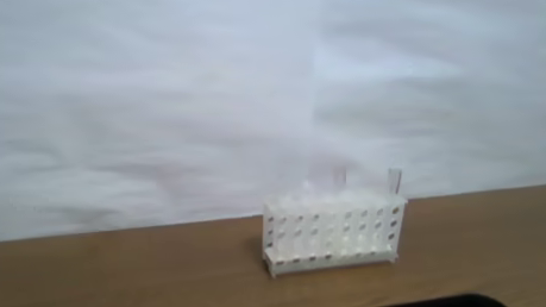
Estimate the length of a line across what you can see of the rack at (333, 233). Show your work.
Real size ~ 19.0 cm
Edge pixels: (262, 247), (404, 213)
Size in pixels = sqrt((404 - 262)**2 + (247 - 213)**2) = 146 px
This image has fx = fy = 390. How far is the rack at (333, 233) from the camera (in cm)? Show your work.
Distance = focal length * real size / size in pixels = 390 * 19.0 / 146 = 50.8 cm
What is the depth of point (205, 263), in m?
0.54
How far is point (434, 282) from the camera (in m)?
0.48
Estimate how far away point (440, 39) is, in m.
0.62
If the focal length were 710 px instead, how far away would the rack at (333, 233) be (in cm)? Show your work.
Distance = focal length * real size / size in pixels = 710 * 19.0 / 146 = 92.4 cm
